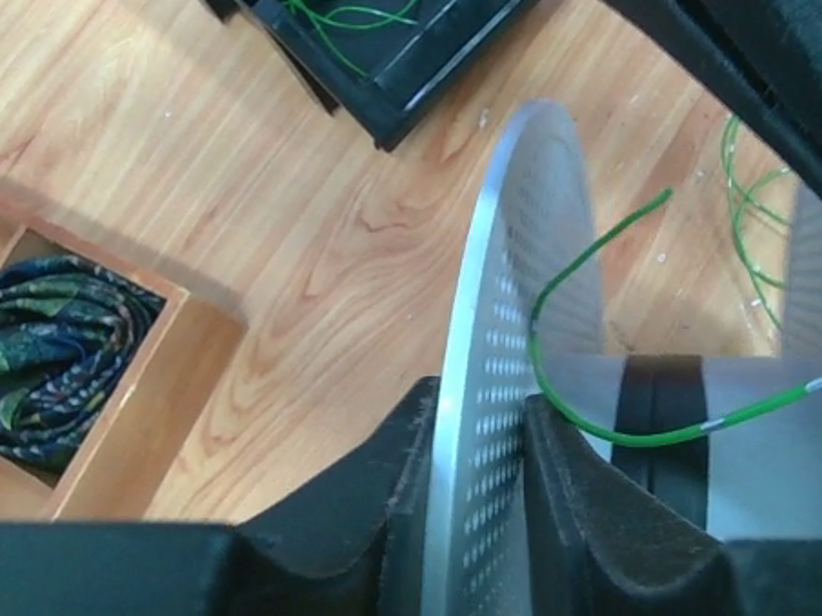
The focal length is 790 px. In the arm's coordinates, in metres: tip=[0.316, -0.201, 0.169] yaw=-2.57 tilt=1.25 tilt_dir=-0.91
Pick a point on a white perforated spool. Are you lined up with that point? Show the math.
White perforated spool: at (531, 222)
Where the gripper would land if lowered straight down: (592, 505)
Gap right in the picture ≈ 0.010 m, ignoring height (the point only appears left of the landing spot because of the viewpoint)
Gap up in the picture ≈ 0.034 m
Picture right, in the arm's axes = (cos(yaw), sin(yaw)) = (cos(-2.57), sin(-2.57)) = (-0.841, -0.541)
Picture up, in the arm's axes = (-sin(yaw), cos(yaw)) = (0.541, -0.841)
Move = gap right × picture right + gap up × picture up = 0.010 × (-0.841, -0.541) + 0.034 × (0.541, -0.841) = (0.010, -0.034) m
Goal = tip + move = (0.316, -0.201) + (0.010, -0.034) = (0.326, -0.235) m
Distance to move = √(0.010² + (-0.034)²) = 0.035 m
Lined up (within 0.02 m)? 0.035 ≥ 0.02, so no
